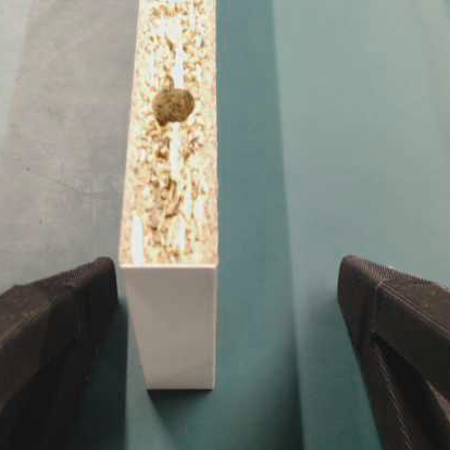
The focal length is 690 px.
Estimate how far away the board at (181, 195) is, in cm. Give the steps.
Physical size: about 1.6 cm
Endpoints: (123, 195), (217, 195)
Size in pixels = 217 - 123 = 94 px
Distance = focal length * physical size / size in pixels = 690 * 1.6 / 94 = 11.7 cm
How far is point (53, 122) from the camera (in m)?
0.20
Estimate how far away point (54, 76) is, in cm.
21.0
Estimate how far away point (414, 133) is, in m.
0.20
